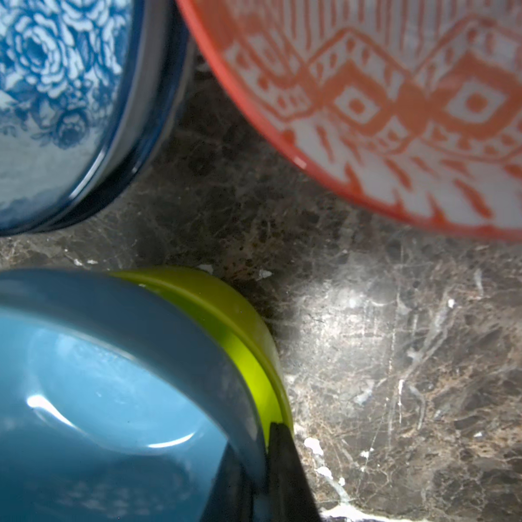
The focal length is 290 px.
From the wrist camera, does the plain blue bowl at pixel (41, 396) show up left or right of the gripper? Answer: Left.
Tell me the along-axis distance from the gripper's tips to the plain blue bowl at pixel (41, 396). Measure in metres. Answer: Approx. 0.012 metres.
